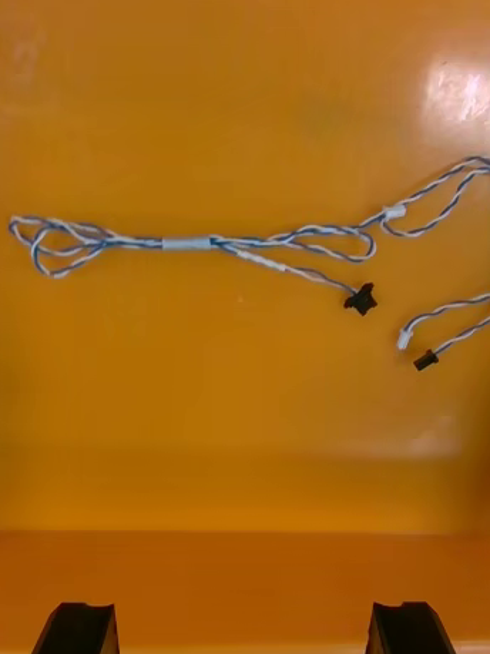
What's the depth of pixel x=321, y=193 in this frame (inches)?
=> about 9.1 in
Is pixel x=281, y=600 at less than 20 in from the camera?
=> yep
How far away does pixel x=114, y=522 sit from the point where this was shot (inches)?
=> about 10.8 in
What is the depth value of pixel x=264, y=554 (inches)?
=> about 10.9 in
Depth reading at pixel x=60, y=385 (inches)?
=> about 9.7 in
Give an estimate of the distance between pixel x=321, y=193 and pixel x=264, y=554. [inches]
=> about 6.9 in
